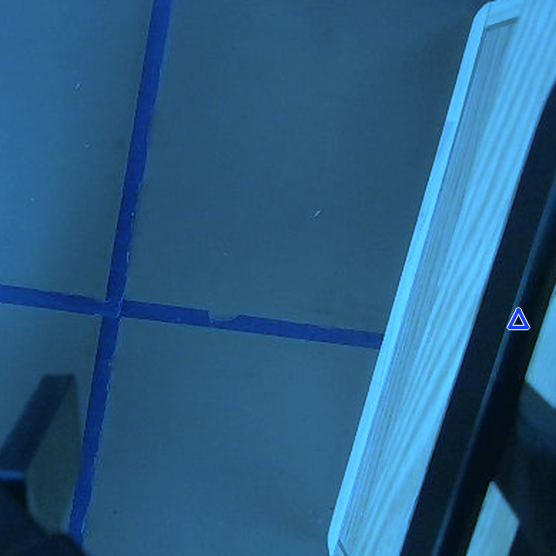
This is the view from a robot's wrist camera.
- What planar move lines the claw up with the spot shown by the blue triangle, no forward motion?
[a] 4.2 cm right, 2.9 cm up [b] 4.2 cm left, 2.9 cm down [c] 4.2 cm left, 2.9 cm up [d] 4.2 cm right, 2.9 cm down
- [a] 4.2 cm right, 2.9 cm up
